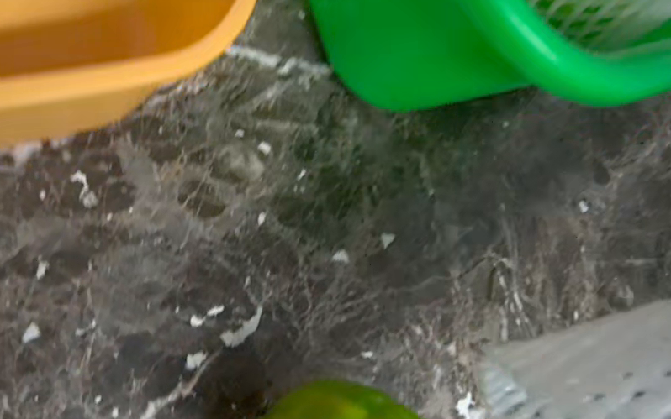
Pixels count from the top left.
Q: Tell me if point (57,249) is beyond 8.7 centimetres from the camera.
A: yes
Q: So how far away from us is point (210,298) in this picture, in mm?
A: Approximately 206 millimetres.
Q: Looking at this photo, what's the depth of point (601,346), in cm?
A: Point (601,346) sits about 17.2 centimetres away.
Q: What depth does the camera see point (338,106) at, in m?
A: It's roughly 0.270 metres from the lens.
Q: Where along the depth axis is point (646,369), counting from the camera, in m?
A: The camera is 0.162 metres from point (646,369).
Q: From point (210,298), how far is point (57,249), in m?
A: Estimated: 0.059 metres.
